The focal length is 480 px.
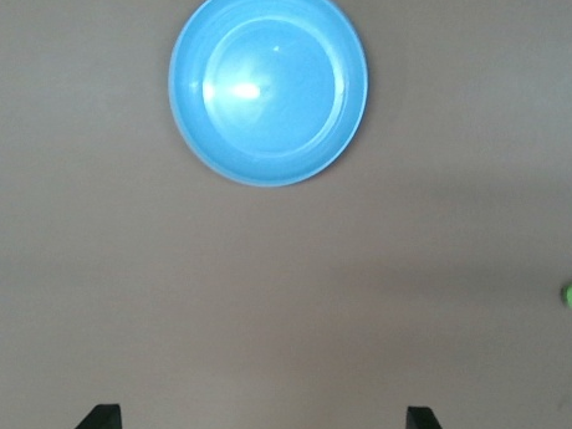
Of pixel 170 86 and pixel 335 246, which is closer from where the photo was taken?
pixel 170 86

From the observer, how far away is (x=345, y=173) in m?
0.526

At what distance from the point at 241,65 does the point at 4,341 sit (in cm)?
43.4

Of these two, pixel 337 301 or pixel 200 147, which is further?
pixel 337 301

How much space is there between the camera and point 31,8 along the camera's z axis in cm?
51.5

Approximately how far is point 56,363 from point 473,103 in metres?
0.567

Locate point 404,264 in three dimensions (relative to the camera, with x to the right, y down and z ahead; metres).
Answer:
(0.134, 0.057, 0.539)

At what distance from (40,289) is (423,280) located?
1.466ft

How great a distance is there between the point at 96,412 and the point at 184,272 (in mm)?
420

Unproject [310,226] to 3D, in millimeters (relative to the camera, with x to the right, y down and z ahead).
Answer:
(27, 15, 538)

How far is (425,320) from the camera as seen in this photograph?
54.9cm

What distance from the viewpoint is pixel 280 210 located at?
53.6cm

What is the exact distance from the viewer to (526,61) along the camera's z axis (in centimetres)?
49.9

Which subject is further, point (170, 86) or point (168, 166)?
point (168, 166)

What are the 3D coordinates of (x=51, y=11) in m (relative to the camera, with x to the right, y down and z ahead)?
(-0.241, -0.208, 0.514)

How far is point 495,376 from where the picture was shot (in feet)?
1.824

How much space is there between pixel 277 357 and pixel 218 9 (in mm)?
384

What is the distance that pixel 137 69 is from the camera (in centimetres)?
52.0

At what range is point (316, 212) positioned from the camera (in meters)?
0.534

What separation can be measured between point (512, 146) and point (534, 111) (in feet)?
0.132

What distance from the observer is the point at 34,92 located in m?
0.529
